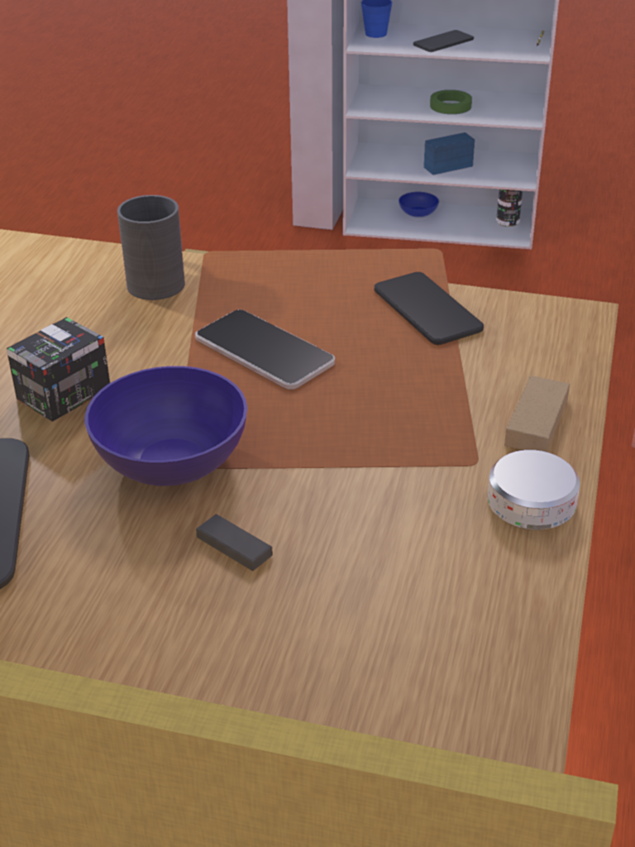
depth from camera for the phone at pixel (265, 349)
I'd say 1.36m.
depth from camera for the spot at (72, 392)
I'd say 1.28m.
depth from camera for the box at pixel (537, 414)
I'd say 1.23m.
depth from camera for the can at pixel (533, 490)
I'd say 1.12m.
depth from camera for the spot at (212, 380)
I'd say 1.23m.
